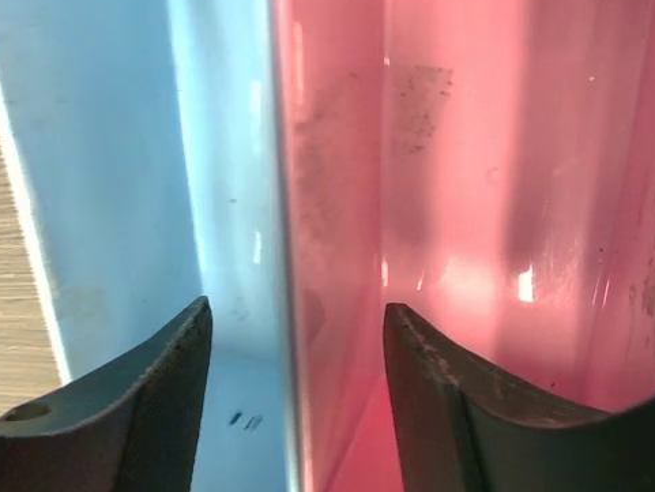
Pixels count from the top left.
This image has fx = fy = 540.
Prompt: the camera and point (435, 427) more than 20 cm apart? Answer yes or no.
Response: no

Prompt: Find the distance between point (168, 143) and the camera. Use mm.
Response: 188 mm

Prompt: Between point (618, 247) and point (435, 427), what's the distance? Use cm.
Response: 9.2 cm

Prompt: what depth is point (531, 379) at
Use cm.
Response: 18.0 cm

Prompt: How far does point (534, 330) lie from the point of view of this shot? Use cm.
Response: 17.4 cm

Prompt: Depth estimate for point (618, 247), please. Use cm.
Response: 15.3 cm

